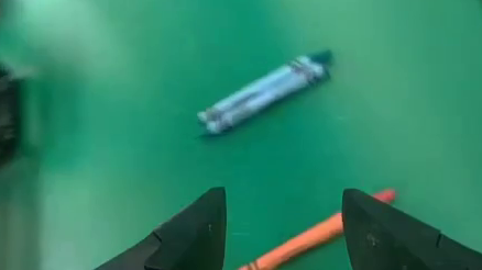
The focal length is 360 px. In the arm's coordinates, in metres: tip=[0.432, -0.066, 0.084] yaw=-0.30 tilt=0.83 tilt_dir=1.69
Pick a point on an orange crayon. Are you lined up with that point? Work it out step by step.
Orange crayon: pixel (321, 233)
Spot straight below the gripper: (341, 235)
Gap right in the picture ≈ -0.010 m
Gap up in the picture ≈ 0.001 m
Picture right, in the arm's axes = (cos(yaw), sin(yaw)) = (cos(-0.30), sin(-0.30)) = (0.955, -0.296)
Picture up, in the arm's axes = (-sin(yaw), cos(yaw)) = (0.296, 0.955)
Move = gap right × picture right + gap up × picture up = -0.010 × (0.955, -0.296) + 0.001 × (0.296, 0.955) = (-0.009, 0.004) m
New position = tip + move = (0.432, -0.066) + (-0.009, 0.004) = (0.423, -0.062) m
Length of the move = √((-0.009)² + 0.004²) = 0.010 m
Lined up (within 0.02 m)? 0.010 < 0.02, so yes
